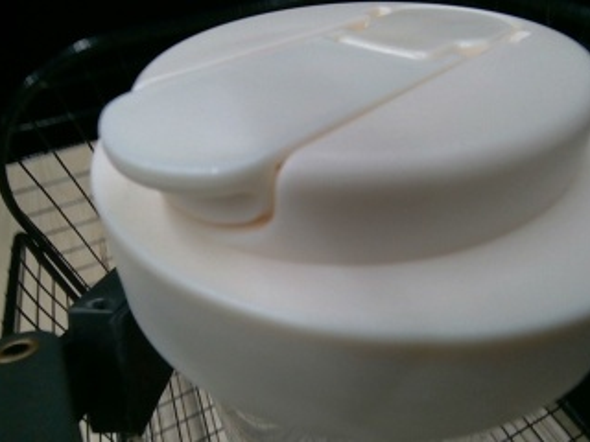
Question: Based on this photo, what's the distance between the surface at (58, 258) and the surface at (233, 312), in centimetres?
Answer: Approximately 16.7 centimeters.

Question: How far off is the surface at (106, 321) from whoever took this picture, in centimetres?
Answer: Approximately 6.6 centimeters.

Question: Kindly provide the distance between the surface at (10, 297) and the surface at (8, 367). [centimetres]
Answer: Approximately 9.9 centimeters.

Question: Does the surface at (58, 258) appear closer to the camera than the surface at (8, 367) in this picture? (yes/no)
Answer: No.

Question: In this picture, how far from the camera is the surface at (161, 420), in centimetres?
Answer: Approximately 20.7 centimeters.

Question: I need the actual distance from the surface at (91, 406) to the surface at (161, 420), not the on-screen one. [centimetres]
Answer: Approximately 15.6 centimeters.

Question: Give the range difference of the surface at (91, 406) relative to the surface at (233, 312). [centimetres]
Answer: Approximately 2.0 centimeters.

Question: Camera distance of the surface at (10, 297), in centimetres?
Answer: Approximately 13.7 centimeters.

